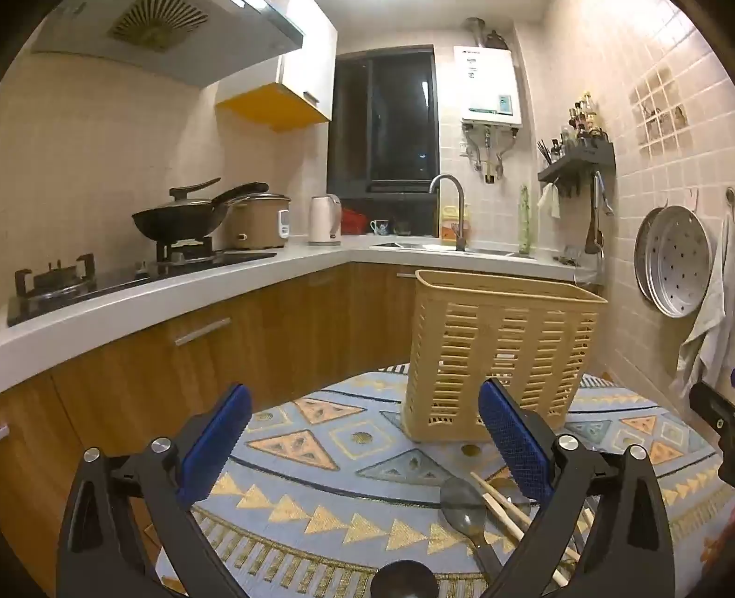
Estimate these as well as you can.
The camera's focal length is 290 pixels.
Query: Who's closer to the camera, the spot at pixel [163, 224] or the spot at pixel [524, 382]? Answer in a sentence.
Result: The nearer to the camera, of the spot at pixel [163, 224] and the spot at pixel [524, 382], is the spot at pixel [524, 382].
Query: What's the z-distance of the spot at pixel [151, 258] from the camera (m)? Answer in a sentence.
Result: Relative to the camera, the spot at pixel [151, 258] sits at a depth of 0.811m.
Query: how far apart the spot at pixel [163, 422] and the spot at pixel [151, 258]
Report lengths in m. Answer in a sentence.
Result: The distance from the spot at pixel [163, 422] to the spot at pixel [151, 258] is 0.719m.
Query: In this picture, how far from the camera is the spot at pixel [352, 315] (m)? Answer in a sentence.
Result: From the lens, the spot at pixel [352, 315] is about 1.192m away.
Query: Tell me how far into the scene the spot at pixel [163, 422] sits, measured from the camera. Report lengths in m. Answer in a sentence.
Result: From the viewpoint of this photo, the spot at pixel [163, 422] is 0.361m away.
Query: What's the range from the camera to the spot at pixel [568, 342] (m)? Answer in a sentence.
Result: The spot at pixel [568, 342] sits 0.210m from the camera.
